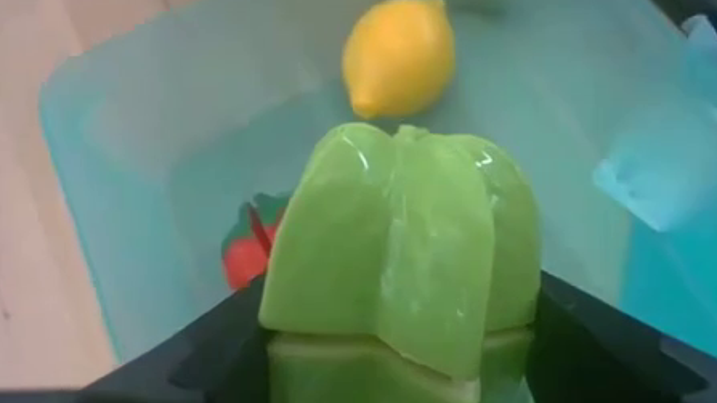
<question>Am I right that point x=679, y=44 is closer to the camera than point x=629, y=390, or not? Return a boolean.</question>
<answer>False</answer>
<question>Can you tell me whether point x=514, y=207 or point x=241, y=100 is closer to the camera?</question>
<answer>point x=514, y=207</answer>
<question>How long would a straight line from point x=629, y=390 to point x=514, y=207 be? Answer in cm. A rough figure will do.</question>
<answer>3</answer>
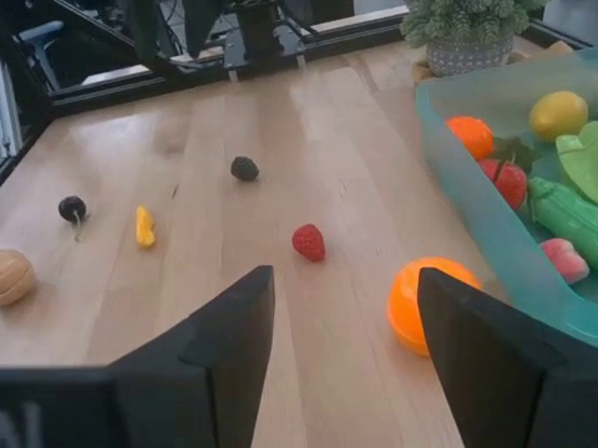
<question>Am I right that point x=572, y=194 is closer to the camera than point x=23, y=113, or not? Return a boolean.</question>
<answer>True</answer>
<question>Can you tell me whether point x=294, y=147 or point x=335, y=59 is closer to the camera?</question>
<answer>point x=294, y=147</answer>
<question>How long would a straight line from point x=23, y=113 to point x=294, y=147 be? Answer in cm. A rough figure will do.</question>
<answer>45</answer>
